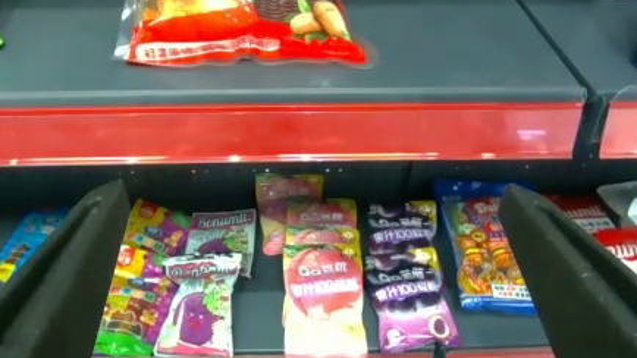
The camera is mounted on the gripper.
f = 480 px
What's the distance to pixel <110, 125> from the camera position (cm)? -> 32.2 cm
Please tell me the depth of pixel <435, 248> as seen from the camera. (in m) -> 0.745 m
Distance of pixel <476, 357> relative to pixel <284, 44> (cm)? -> 50.6 cm
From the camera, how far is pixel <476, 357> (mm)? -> 651 mm
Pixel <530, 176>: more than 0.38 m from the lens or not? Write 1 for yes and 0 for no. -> 1
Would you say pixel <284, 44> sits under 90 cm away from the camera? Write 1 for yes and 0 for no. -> 1
